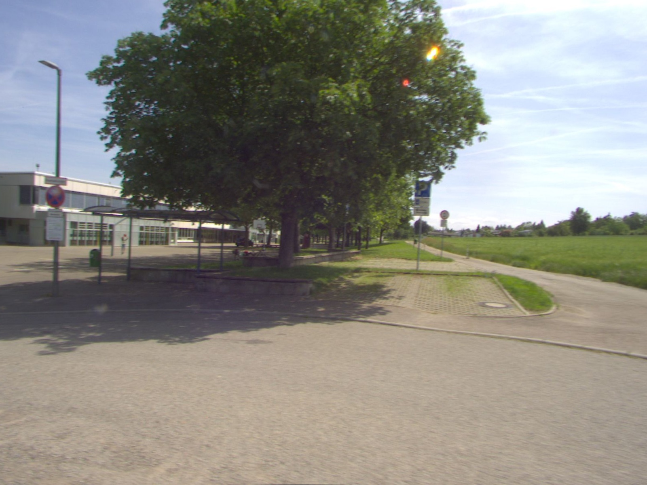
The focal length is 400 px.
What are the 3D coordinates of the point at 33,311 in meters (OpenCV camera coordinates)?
(-6.72, 1.54, 8.80)

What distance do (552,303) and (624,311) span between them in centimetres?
140

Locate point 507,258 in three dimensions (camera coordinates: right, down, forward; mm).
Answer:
(12790, 1045, 28529)

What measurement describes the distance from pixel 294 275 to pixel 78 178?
47.7 m

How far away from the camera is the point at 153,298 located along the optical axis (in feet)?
34.2

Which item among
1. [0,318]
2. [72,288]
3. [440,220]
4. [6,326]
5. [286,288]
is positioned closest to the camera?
[6,326]

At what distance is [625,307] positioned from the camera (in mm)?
9937

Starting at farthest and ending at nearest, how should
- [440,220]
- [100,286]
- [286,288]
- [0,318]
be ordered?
[440,220] > [100,286] > [286,288] > [0,318]

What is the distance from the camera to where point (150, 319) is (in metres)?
7.99

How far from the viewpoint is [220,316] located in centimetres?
841

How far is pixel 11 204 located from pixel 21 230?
141 inches

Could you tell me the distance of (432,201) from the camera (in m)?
15.2

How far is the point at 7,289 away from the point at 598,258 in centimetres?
2529

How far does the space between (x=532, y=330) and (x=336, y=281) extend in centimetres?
672

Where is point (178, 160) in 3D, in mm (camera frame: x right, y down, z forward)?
(-3694, -2022, 9961)

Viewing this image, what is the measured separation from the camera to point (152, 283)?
46.1ft

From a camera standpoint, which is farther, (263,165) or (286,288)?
(286,288)

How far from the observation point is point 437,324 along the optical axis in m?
7.76

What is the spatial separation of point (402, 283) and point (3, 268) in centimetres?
1760

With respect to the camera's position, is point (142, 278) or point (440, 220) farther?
point (440, 220)

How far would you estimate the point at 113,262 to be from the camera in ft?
75.6

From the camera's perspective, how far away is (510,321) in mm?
8179

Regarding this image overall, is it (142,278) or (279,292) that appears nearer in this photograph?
(279,292)
